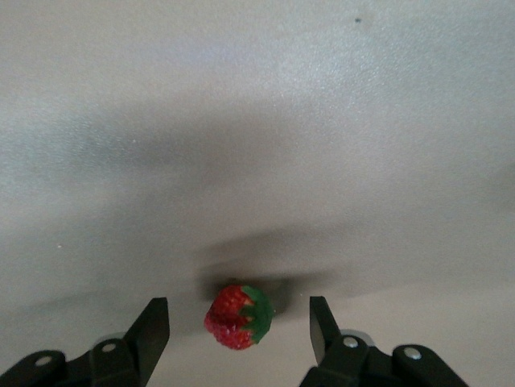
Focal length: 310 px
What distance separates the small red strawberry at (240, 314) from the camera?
Roughly 0.155 metres.

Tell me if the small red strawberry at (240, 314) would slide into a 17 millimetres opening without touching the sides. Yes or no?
No.

